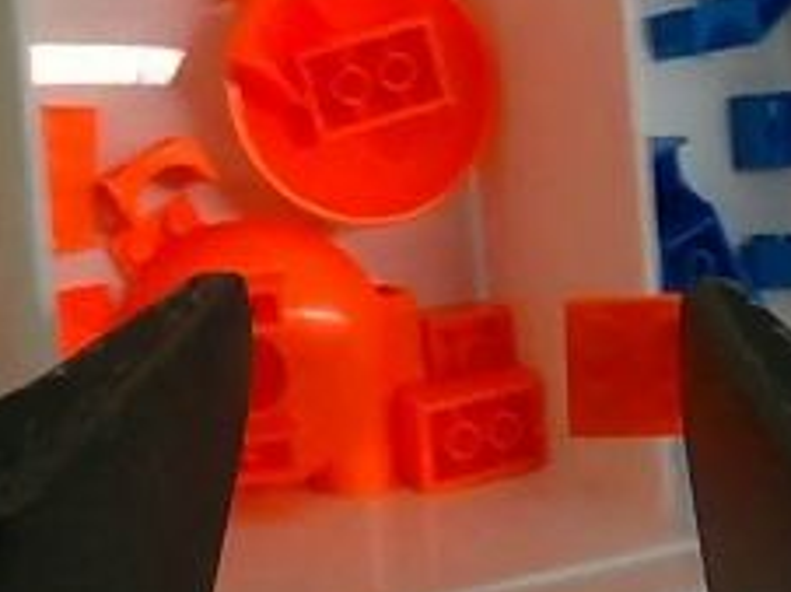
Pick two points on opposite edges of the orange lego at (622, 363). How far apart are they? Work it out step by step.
True size ≈ 1.5 cm
Opposite edges: (620, 300), (626, 437)
Apparent size = √((626 − 620)² + (437 − 300)²) = 137 px
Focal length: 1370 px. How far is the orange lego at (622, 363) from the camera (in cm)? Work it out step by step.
Depth = focal length × true size / apparent size = 1370 × 1.5 / 137 = 15.0 cm
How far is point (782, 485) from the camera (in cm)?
9.7
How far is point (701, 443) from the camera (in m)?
0.14
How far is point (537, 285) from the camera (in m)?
0.24
